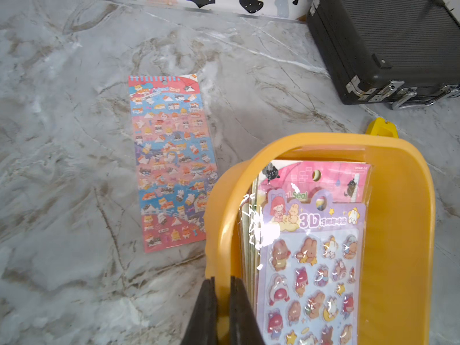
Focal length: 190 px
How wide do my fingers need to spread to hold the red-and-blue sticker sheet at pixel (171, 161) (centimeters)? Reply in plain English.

A gripper closing on the red-and-blue sticker sheet at pixel (171, 161) needs an opening of about 9.2 cm.

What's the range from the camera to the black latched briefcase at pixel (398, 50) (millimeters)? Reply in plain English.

The range from the camera to the black latched briefcase at pixel (398, 50) is 304 mm.

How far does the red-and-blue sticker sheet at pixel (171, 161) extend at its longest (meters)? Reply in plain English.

End to end, the red-and-blue sticker sheet at pixel (171, 161) spans about 0.212 m.

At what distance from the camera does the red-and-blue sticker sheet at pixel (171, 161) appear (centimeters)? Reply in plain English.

The z-distance from the camera to the red-and-blue sticker sheet at pixel (171, 161) is 23.3 cm.

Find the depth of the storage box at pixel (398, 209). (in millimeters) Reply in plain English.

The distance between the lens and the storage box at pixel (398, 209) is 139 mm.

